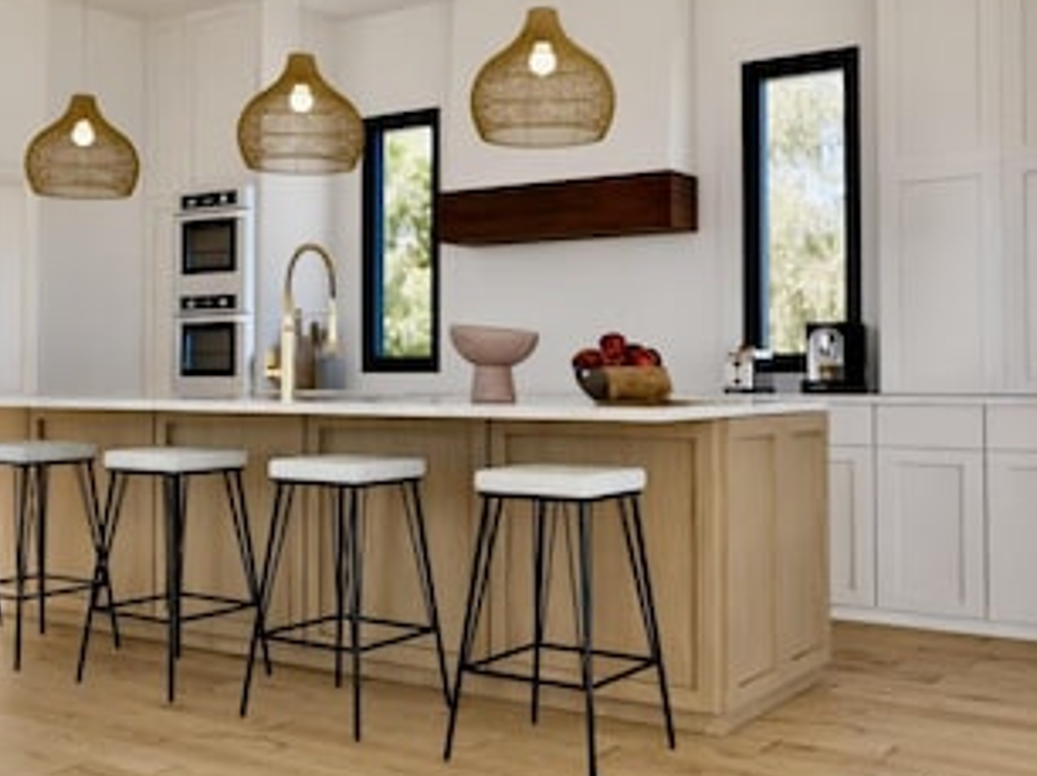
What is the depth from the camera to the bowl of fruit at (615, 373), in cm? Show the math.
Edge pixels: (571, 368), (667, 369)
Physical size parallel to the image plane ≈ 28.6 cm
Apparent size = √((667 − 571)² + (369 − 368)²) = 96 px
Focal length ≈ 1530 px
Depth = focal length × physical size / apparent size = 1530 × 28.6 / 96 = 455.8 cm
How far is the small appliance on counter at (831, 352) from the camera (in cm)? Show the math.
Edge pixels: (835, 321), (835, 393)
Physical size parallel to the image plane ≈ 29.6 cm
Apparent size = 393 − 321 = 72 px
Depth = focal length × physical size / apparent size = 1530 × 29.6 / 72 = 629.0 cm
